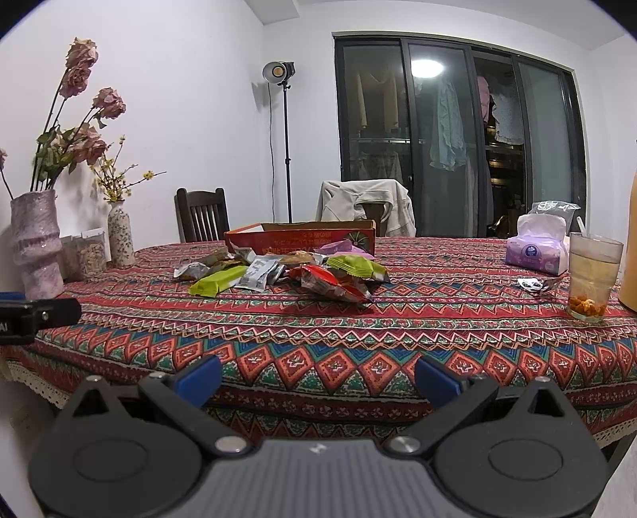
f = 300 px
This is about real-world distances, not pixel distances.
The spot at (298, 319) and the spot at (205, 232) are 115 centimeters apart.
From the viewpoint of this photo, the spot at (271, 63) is 164 centimeters away.
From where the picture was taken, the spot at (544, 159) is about 181 centimeters away.
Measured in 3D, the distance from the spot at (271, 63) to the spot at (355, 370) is 221 centimeters.
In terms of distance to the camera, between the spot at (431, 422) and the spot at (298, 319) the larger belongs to the spot at (298, 319).
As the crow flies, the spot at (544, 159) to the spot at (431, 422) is 282 centimeters.
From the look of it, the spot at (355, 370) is 23 centimeters from the camera.
